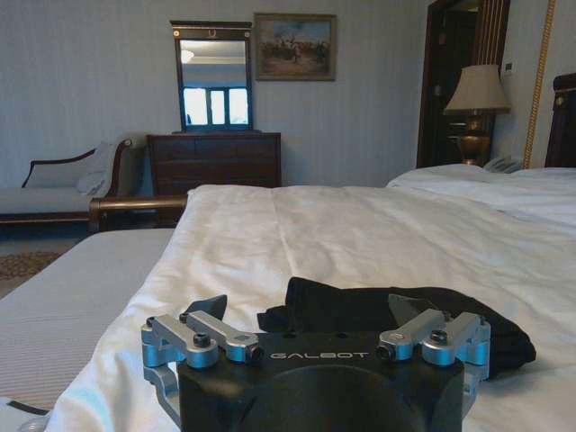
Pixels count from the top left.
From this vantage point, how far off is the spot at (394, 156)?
approximately 12.8 ft

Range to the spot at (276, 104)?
approximately 11.8 ft

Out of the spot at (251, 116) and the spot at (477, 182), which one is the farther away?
the spot at (251, 116)

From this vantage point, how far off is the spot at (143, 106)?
approximately 11.2 ft

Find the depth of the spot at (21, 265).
approximately 8.1 ft

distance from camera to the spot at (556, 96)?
approximately 6.8 ft

